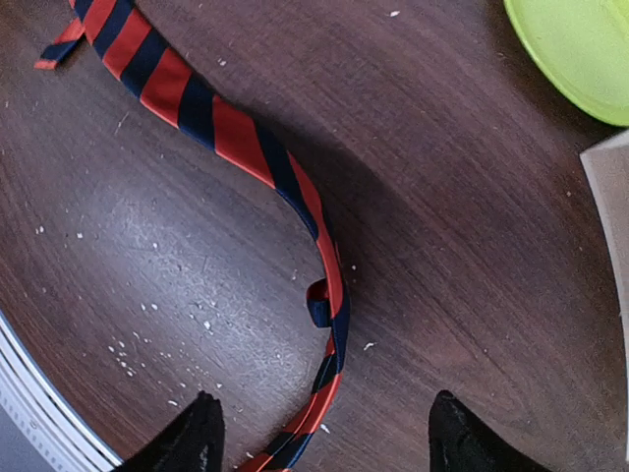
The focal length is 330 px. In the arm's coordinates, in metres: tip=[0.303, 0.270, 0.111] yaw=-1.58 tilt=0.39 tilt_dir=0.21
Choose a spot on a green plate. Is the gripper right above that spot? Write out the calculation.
Green plate: at (575, 38)
Spot straight below the gripper: (336, 336)
Gap right in the image ≈ 0.174 m
Gap up in the image ≈ 0.187 m
Image right, in the arm's axes = (cos(yaw), sin(yaw)) = (cos(-1.58), sin(-1.58)) = (-0.009, -1.000)
Image up, in the arm's axes = (-sin(yaw), cos(yaw)) = (1.000, -0.009)
Move = gap right × image right + gap up × image up = 0.174 × (-0.009, -1.000) + 0.187 × (1.000, -0.009) = (0.185, -0.176) m
Target = tip + move = (0.303, 0.270) + (0.185, -0.176) = (0.488, 0.094) m
Length of the move = √(0.185² + (-0.176)²) = 0.255 m
Lined up (within 0.02 m)? 0.255 ≥ 0.02, so no
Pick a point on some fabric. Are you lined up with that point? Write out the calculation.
Fabric: at (132, 48)
Spot straight below the gripper: (336, 336)
Gap right in the image ≈ -0.139 m
Gap up in the image ≈ 0.184 m
Image right, in the arm's axes = (cos(yaw), sin(yaw)) = (cos(-1.58), sin(-1.58)) = (-0.009, -1.000)
Image up, in the arm's axes = (-sin(yaw), cos(yaw)) = (1.000, -0.009)
Move = gap right × image right + gap up × image up = -0.139 × (-0.009, -1.000) + 0.184 × (1.000, -0.009) = (0.185, 0.137) m
Target = tip + move = (0.303, 0.270) + (0.185, 0.137) = (0.488, 0.407) m
Length of the move = √(0.185² + 0.137²) = 0.230 m
Lined up (within 0.02 m)? 0.230 ≥ 0.02, so no
